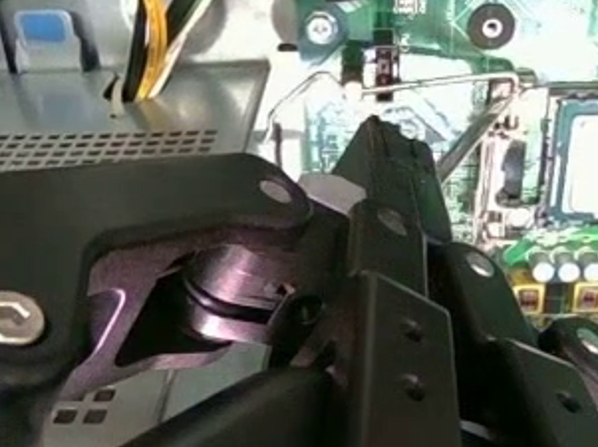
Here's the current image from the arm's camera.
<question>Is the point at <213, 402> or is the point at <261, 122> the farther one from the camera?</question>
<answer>The point at <261, 122>.</answer>
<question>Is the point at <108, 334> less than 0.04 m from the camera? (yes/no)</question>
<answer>No.</answer>
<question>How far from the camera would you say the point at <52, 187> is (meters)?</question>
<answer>0.091 m.</answer>
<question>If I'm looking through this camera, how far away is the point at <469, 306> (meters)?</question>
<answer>0.113 m.</answer>
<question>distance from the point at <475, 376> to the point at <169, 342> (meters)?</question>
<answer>0.042 m.</answer>
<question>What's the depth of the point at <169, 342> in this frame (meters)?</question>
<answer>0.109 m.</answer>
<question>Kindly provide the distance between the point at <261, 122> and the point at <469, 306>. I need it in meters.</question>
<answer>0.126 m.</answer>
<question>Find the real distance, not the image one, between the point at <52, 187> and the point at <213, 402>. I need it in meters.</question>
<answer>0.031 m.</answer>
